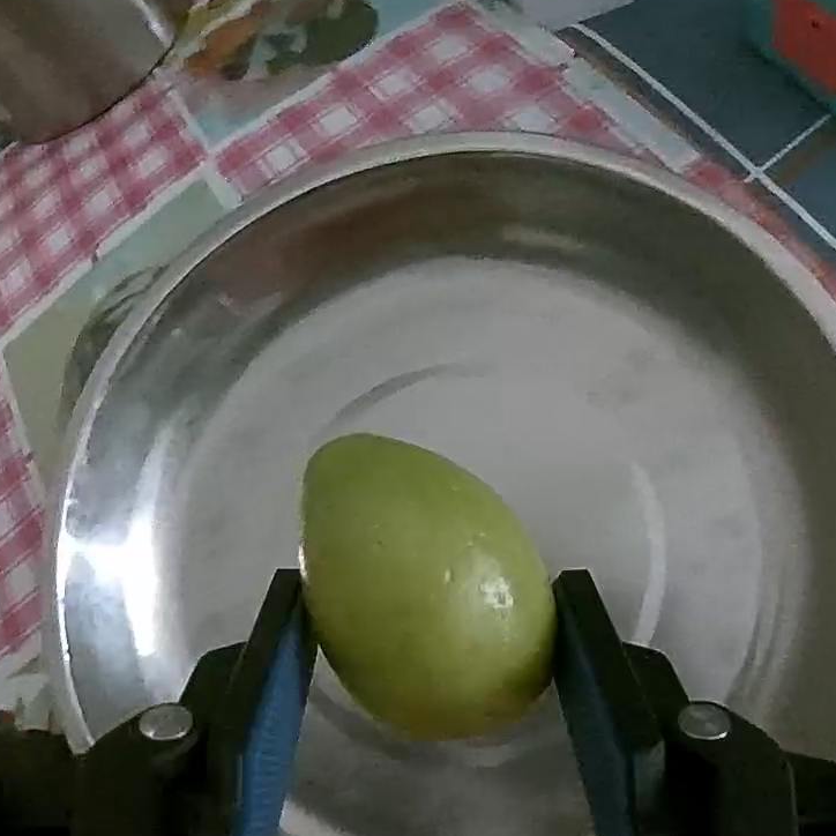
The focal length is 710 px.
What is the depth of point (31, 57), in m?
0.26
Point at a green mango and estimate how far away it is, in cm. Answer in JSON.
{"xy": [431, 612], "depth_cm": 9.7}
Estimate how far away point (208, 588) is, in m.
0.20
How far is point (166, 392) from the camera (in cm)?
21.2
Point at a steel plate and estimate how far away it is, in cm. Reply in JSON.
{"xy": [553, 315], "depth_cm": 20.5}
